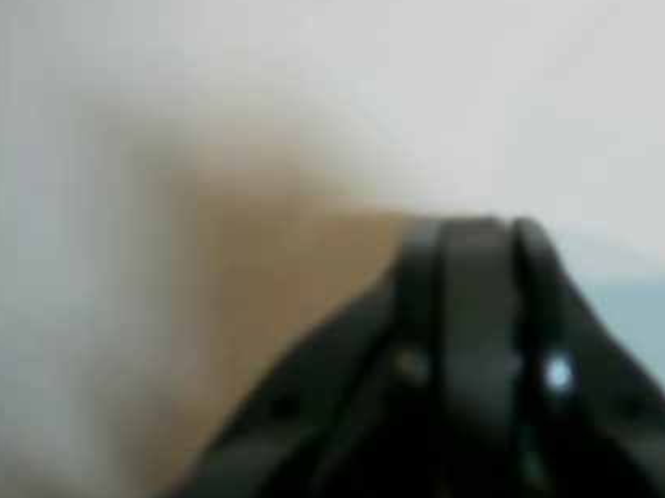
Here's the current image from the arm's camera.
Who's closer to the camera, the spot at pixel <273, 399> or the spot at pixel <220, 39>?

The spot at pixel <273, 399>

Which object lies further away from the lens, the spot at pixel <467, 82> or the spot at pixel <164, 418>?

The spot at pixel <164, 418>

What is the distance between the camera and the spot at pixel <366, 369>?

9.4 cm

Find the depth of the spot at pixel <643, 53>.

11.1 cm

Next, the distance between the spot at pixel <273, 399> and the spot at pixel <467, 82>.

6.2 cm

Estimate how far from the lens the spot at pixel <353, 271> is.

15.1 cm

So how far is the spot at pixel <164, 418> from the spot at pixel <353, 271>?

6.8 cm

